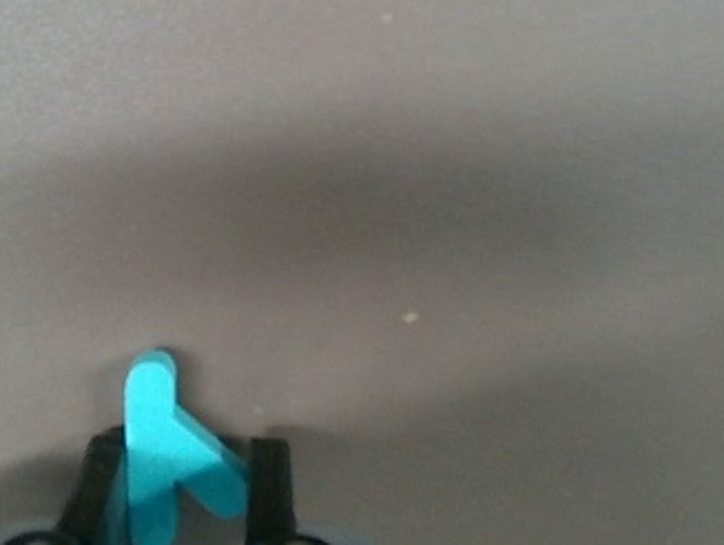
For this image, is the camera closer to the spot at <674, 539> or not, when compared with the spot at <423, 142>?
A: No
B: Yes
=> A
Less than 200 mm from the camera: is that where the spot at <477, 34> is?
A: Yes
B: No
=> A
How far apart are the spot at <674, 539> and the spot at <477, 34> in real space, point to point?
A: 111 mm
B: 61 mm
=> A
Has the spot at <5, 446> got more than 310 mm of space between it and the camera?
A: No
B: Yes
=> A
